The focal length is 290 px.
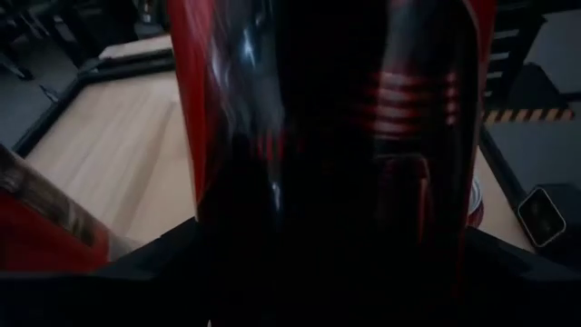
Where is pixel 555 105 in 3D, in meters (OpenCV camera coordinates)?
(1.296, -0.297, 1.435)

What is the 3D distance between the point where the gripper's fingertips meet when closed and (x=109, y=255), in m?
0.141

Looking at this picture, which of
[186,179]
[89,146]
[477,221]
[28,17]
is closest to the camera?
[477,221]

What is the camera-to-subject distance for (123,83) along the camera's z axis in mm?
640

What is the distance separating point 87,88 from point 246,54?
76.1 centimetres

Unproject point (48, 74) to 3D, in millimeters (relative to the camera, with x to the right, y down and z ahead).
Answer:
(-2247, -839, 2679)

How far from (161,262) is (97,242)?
138 millimetres

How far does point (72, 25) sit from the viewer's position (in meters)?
2.287

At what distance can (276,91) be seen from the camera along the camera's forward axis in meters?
0.061

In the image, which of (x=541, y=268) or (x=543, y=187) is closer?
(x=541, y=268)

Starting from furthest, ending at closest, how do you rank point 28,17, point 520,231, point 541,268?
point 28,17, point 520,231, point 541,268

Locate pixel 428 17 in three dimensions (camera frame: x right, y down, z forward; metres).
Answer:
(0.027, -0.029, 0.057)

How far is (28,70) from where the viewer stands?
2799mm

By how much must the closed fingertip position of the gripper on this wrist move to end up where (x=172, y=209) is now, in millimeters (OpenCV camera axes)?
(-166, 37, 273)

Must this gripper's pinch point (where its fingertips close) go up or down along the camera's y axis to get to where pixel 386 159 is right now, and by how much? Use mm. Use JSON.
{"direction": "up", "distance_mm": 20}

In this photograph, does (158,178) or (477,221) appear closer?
(477,221)

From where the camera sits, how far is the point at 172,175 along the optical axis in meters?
0.424

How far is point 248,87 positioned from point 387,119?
30mm

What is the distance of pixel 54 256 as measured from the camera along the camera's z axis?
0.479ft

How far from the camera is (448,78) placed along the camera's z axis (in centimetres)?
6.0

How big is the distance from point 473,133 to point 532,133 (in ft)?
5.639

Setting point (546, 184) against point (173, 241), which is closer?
point (173, 241)

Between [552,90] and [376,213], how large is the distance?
1.993 meters

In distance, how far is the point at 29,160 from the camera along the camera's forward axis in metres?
0.514

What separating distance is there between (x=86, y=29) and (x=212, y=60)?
2960mm

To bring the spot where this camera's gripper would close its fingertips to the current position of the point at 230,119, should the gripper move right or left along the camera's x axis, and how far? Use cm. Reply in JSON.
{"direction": "left", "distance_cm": 2.4}

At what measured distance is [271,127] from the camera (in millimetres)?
63
